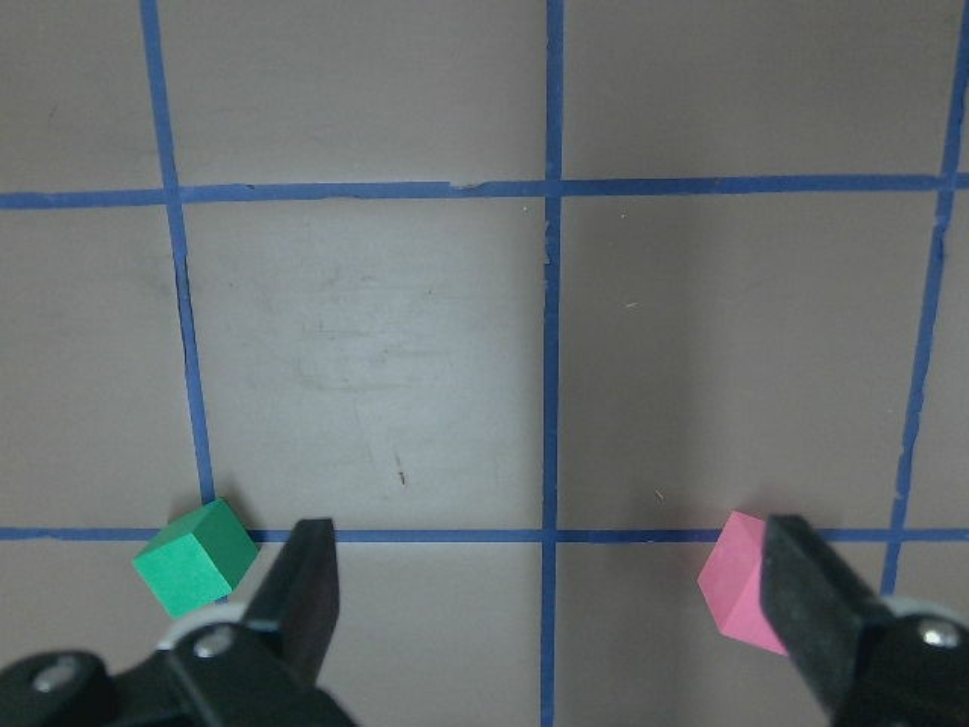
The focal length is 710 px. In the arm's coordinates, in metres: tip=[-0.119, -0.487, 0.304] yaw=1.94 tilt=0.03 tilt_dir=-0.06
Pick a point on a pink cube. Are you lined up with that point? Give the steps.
Pink cube: at (729, 579)
Spot straight below the gripper: (530, 312)
Error right in the picture ≈ 0.125 m
Error up in the picture ≈ -0.171 m
Picture right, in the arm's axes = (cos(yaw), sin(yaw)) = (cos(1.94), sin(1.94)) = (-0.361, 0.933)
Picture up, in the arm's axes = (-sin(yaw), cos(yaw)) = (-0.933, -0.361)
Move = error right × picture right + error up × picture up = 0.125 × (-0.361, 0.933) + (-0.171) × (-0.933, -0.361) = (0.114, 0.178) m
Goal = tip + move = (-0.119, -0.487) + (0.114, 0.178) = (-0.005, -0.309) m
Distance to move = √(0.114² + 0.178²) = 0.211 m
Lined up (within 0.02 m)? 0.211 ≥ 0.02, so no
